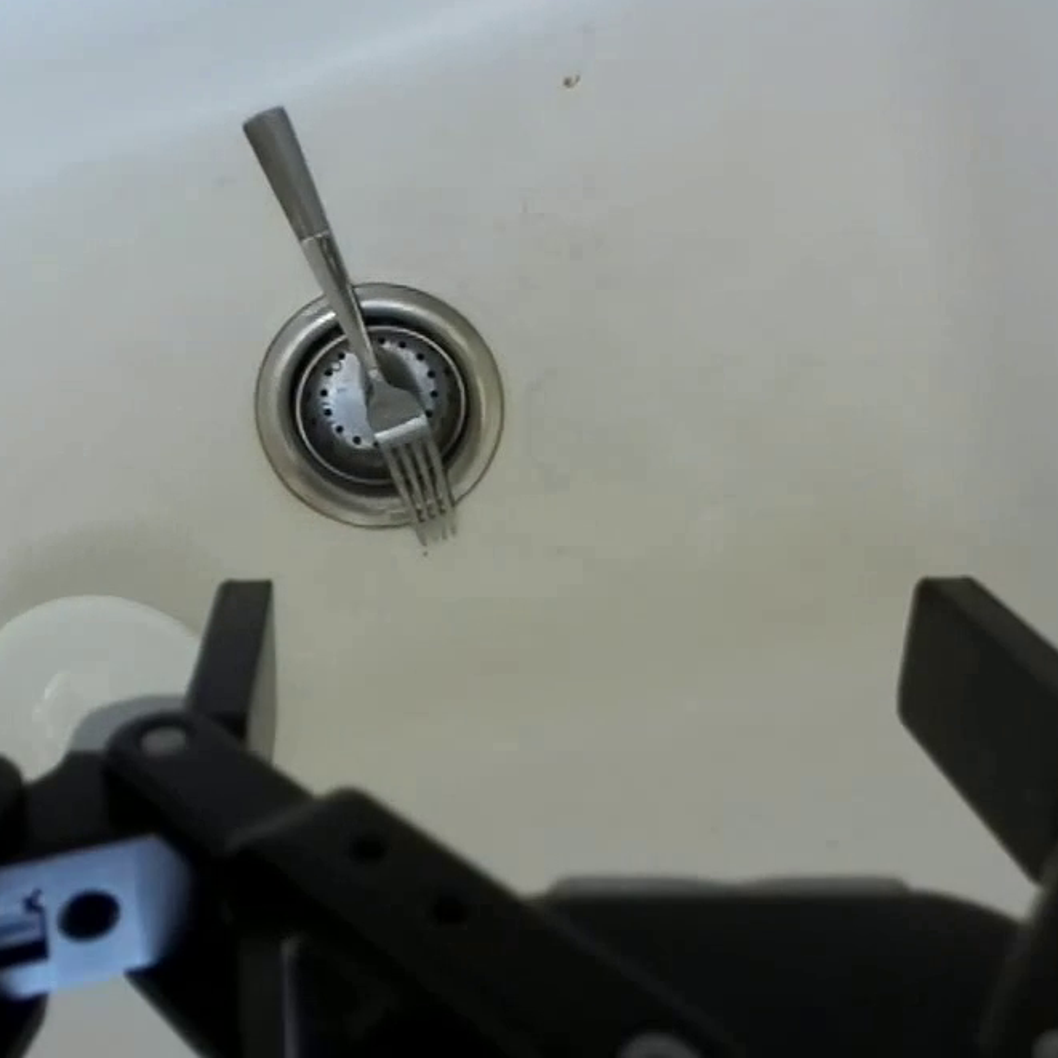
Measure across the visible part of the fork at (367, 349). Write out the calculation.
True span: about 20.7 cm
Edges: (265, 110), (447, 537)
Apparent span = sqrt((447 - 265)^2 + (537 - 110)^2) = 464 px
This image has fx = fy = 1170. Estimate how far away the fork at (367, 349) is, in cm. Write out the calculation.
Distance from the camera = focal length * true span / apparent span = 1170 * 20.7 / 464 = 52.2 cm
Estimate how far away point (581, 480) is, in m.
0.534
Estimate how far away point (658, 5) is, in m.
0.479
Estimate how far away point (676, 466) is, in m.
0.526
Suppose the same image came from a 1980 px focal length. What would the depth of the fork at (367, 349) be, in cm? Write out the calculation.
Distance from the camera = focal length * true span / apparent span = 1980 * 20.7 / 464 = 88.3 cm
